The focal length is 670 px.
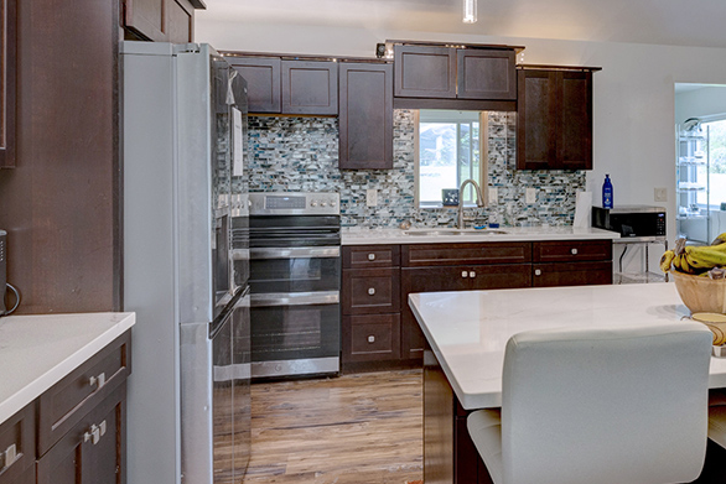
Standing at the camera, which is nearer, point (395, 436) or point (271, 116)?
point (395, 436)

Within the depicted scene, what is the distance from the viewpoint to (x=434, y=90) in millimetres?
4742

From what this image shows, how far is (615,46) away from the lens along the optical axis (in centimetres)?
521

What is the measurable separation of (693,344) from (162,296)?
171 centimetres

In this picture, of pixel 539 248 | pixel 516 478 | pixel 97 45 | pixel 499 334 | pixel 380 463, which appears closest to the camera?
pixel 516 478

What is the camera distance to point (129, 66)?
7.64ft

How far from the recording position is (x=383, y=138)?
4.81 m

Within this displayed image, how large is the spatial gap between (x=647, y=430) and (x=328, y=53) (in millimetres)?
4177

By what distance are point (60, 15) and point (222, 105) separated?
1.91 feet

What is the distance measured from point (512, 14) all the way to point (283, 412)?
315 cm

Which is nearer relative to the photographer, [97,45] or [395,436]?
[97,45]

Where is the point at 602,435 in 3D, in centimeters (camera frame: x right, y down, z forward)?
(52, 42, 143)

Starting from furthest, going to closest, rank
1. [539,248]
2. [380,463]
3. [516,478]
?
[539,248] > [380,463] > [516,478]

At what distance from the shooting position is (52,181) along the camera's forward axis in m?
2.34

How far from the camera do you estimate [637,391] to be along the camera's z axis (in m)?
1.41

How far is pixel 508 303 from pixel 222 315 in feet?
3.49

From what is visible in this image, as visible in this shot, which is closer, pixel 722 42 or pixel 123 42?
pixel 123 42

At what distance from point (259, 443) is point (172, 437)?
1.24 meters

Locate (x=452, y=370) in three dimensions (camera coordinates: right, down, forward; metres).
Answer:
(0.23, 0.31, 1.65)

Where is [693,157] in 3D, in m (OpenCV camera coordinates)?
(4.73, -1.18, 8.76)

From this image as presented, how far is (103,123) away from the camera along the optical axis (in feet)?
7.56

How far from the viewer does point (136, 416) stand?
2461 mm

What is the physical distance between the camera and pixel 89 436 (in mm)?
2158
